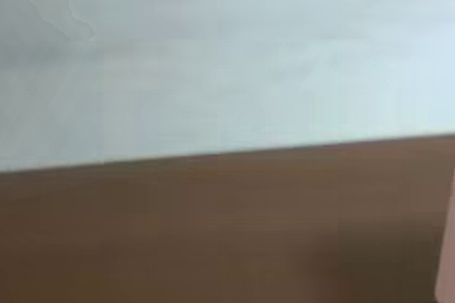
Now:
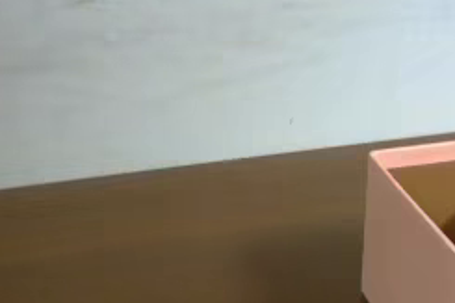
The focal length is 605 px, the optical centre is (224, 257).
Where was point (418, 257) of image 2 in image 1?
out of view
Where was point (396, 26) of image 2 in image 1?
out of view
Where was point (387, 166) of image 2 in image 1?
out of view
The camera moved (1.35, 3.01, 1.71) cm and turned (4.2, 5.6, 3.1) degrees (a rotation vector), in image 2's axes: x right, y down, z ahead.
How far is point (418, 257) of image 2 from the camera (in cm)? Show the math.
Same point in image 1: out of view, so can't triangulate
Depth by eye ≈ 30.9 cm
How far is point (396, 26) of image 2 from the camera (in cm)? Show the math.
Same point in image 1: out of view, so can't triangulate
Depth by eye ≈ 57.9 cm
